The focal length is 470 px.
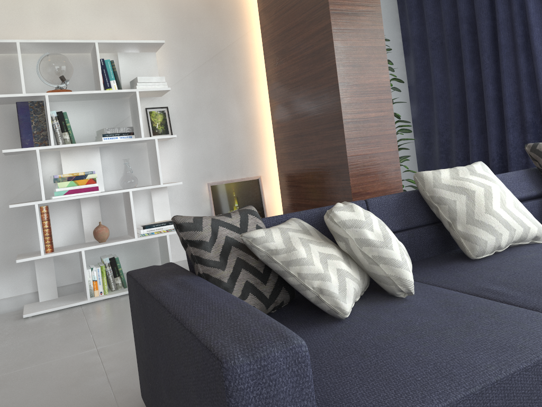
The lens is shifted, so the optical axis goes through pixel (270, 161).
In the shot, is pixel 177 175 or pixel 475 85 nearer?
pixel 177 175

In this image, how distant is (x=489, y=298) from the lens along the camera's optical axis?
153cm

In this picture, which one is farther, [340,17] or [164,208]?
[164,208]

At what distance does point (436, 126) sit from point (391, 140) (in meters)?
1.40

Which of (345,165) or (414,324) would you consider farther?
(345,165)

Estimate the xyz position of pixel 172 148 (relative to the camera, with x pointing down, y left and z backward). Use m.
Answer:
(-0.11, 0.81, -3.83)

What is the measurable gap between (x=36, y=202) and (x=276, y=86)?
6.66 feet

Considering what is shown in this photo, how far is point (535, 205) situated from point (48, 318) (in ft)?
9.75

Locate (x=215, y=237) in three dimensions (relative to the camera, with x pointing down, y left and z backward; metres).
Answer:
(0.24, 0.18, -1.51)

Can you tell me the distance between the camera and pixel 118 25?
3.68m

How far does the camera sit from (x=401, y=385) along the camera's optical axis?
1.02 metres

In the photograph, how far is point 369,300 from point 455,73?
3295mm

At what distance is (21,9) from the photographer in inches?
133

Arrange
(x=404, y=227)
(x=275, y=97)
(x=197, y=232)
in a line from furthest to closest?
1. (x=275, y=97)
2. (x=404, y=227)
3. (x=197, y=232)

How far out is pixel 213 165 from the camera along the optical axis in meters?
3.98

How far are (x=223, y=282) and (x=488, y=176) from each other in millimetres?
1388

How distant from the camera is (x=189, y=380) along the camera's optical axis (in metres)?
1.03

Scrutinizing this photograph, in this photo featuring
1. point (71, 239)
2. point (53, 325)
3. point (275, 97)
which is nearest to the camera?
point (53, 325)

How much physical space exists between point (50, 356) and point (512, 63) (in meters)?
3.82

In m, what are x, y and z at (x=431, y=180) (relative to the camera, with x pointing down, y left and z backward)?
(0.09, -0.72, -2.11)

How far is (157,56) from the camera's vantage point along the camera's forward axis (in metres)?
3.81

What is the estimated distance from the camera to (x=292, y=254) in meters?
1.48

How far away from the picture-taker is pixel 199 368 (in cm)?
95
